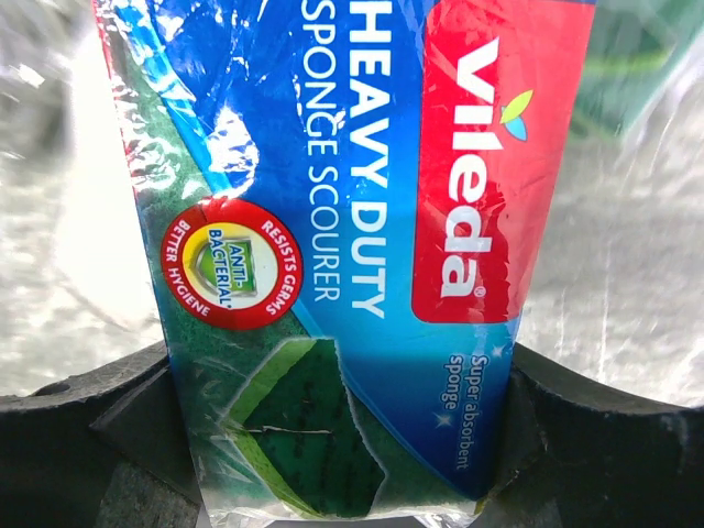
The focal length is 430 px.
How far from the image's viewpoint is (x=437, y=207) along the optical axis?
0.070m

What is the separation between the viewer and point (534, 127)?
67mm

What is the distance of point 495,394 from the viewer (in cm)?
8.4

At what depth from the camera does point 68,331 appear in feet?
0.983

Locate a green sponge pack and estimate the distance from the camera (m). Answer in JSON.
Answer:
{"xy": [330, 253], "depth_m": 0.072}

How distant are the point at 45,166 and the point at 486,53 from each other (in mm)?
310

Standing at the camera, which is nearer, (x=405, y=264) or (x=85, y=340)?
(x=405, y=264)

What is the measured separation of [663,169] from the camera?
220 millimetres

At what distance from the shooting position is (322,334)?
0.255 ft

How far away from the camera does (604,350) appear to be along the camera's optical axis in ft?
0.800

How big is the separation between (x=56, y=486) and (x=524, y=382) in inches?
3.09

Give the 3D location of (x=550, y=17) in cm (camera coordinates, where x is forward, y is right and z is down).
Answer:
(6.3, 2.8, -3.6)

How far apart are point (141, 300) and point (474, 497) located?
19.6 cm

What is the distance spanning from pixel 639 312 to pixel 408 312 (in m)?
0.218

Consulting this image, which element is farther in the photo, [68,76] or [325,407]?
[68,76]

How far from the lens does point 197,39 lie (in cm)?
6.3

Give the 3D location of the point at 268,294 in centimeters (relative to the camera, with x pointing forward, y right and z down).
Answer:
(7.6, -1.6, 0.6)

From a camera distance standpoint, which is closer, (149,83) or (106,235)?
(149,83)
